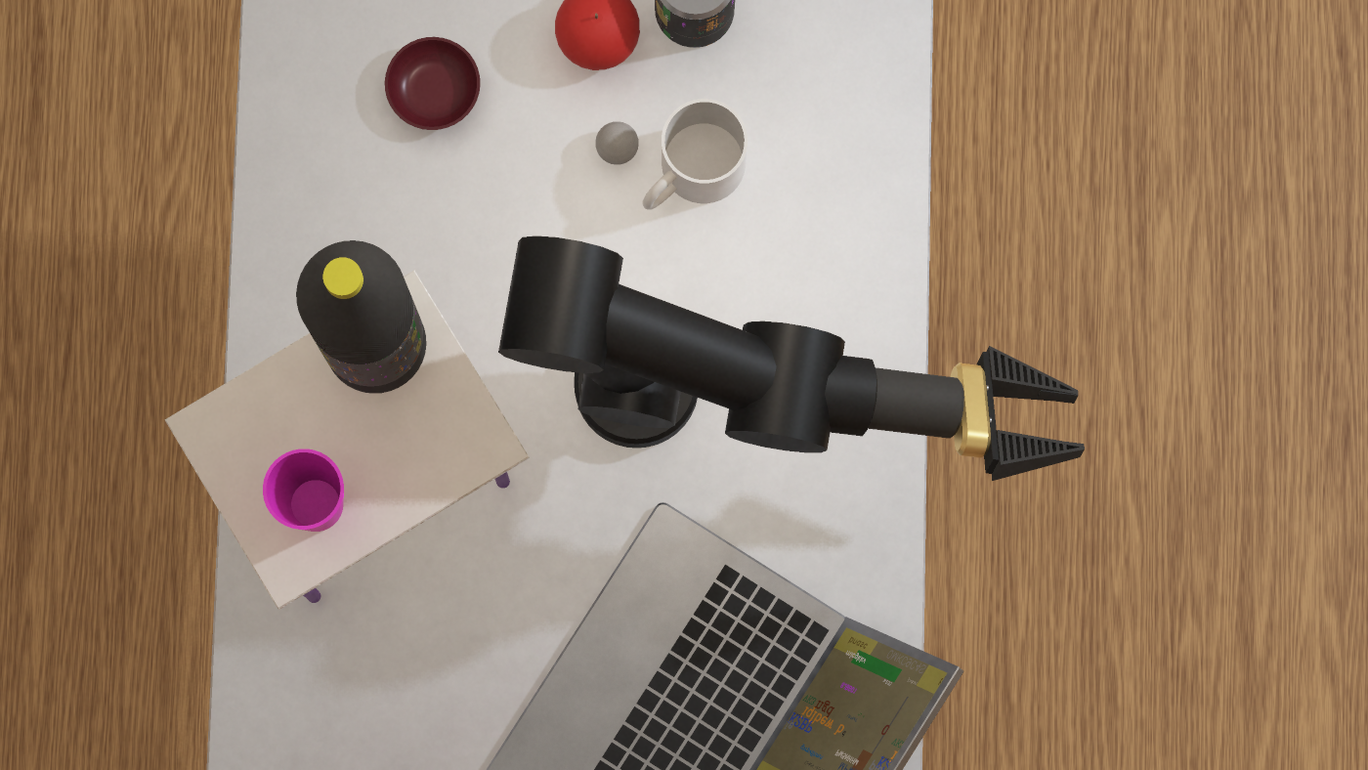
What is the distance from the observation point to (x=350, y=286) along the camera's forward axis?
2748mm

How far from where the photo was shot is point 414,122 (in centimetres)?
326.1

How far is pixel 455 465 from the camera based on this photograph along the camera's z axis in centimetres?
304.0

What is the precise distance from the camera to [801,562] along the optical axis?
10.563 feet

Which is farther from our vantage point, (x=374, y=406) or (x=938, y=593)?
(x=938, y=593)

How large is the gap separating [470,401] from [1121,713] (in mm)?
1326

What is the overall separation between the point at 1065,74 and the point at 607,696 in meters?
1.341

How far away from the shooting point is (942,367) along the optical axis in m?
4.181

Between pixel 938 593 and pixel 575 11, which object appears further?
pixel 938 593

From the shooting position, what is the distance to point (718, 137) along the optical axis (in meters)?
3.276

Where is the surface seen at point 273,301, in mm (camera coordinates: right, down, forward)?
(-377, -77, 3255)

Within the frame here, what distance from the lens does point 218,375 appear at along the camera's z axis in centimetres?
417.7

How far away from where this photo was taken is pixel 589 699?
10.459 ft

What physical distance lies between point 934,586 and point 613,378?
1.204 m

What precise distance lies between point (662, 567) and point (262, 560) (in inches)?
15.15

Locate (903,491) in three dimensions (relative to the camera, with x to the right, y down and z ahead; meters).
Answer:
(0.200, 0.097, 3.230)

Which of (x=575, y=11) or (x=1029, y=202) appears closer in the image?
(x=575, y=11)

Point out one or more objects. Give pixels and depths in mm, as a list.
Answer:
- mug (701, 153): 3274 mm
- bottle (362, 316): 2790 mm
